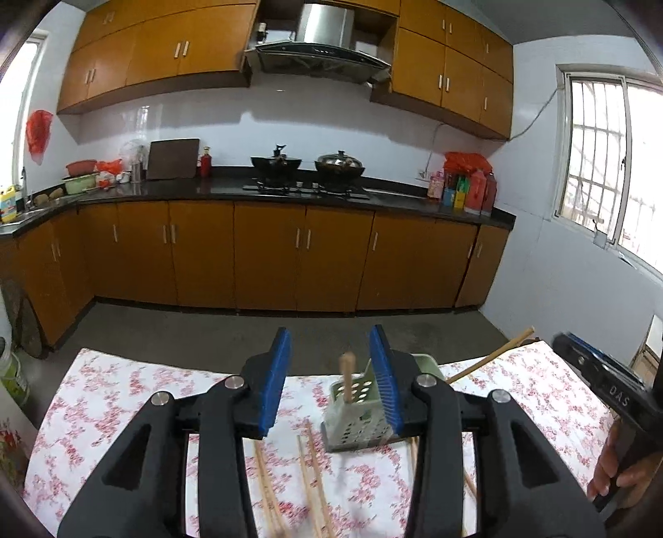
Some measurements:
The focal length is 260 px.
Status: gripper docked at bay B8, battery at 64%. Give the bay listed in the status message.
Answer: The gripper is docked at bay B8.
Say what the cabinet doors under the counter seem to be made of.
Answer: Brown wood
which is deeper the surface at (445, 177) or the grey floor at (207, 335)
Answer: the surface at (445, 177)
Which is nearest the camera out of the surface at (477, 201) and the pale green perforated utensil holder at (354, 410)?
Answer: the pale green perforated utensil holder at (354, 410)
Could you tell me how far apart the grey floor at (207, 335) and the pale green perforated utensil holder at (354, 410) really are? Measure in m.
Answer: 1.33 metres
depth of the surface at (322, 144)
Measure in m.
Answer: 1.68 metres
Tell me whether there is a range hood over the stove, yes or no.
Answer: Yes
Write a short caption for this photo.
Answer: Gripper arms over a floral kitchen table
